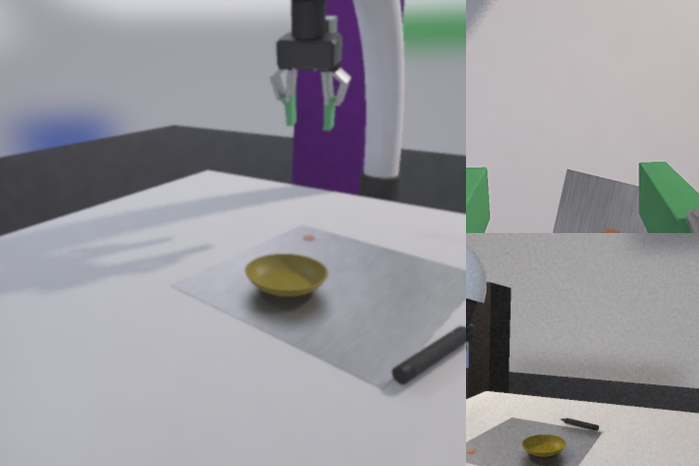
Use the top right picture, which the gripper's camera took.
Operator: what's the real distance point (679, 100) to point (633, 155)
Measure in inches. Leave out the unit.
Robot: 2.4
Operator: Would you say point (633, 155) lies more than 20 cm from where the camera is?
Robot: Yes
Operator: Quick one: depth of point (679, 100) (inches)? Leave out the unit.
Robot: 12.2
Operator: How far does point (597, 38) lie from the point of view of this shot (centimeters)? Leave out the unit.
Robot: 31.4
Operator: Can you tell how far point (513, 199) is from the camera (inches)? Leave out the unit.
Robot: 11.9
